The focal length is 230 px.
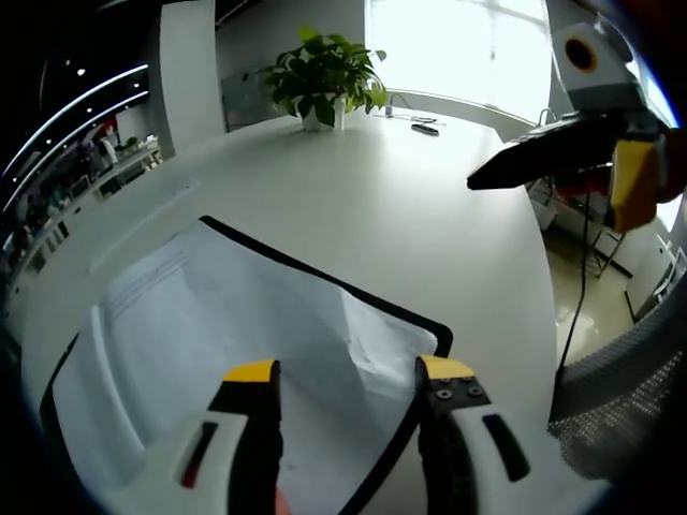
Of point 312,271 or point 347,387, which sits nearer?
point 347,387

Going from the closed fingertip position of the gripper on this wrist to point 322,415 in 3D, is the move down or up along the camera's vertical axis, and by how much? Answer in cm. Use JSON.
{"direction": "down", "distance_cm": 2.2}

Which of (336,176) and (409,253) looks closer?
(409,253)

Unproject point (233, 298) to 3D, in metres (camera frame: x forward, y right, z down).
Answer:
(0.155, -0.086, 0.031)

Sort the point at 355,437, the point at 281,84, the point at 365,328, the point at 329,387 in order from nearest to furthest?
the point at 355,437 < the point at 329,387 < the point at 365,328 < the point at 281,84

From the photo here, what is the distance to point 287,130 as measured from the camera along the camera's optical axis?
69.4 cm

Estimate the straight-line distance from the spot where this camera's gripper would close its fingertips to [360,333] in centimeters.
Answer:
1.9

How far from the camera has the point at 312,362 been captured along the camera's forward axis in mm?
118

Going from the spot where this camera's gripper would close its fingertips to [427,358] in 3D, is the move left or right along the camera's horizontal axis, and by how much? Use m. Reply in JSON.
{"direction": "right", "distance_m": 0.038}

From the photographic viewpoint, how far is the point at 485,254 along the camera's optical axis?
0.20 m

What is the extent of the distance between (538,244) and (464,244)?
0.12 meters

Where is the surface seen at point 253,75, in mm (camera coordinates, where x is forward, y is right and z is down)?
(2040, -1208, -2362)

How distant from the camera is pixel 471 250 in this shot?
0.20 m

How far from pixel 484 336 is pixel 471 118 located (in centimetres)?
214.2

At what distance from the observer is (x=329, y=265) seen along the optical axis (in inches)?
7.54

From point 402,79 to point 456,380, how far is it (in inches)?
93.89

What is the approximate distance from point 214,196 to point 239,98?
3.22 metres

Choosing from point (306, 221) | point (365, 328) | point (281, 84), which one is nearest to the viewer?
point (365, 328)

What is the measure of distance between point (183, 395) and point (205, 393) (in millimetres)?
18

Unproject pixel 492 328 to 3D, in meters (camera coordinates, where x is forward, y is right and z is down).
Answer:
(0.138, 0.108, 0.053)

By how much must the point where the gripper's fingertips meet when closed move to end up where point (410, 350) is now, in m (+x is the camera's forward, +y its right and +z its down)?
(0.005, 0.033, -0.004)

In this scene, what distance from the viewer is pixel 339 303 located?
5.70 inches

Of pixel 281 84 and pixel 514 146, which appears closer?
pixel 514 146

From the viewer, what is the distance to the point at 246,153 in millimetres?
491

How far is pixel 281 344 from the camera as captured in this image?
12.7cm

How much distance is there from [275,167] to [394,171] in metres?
0.22

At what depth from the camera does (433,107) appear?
5.308ft
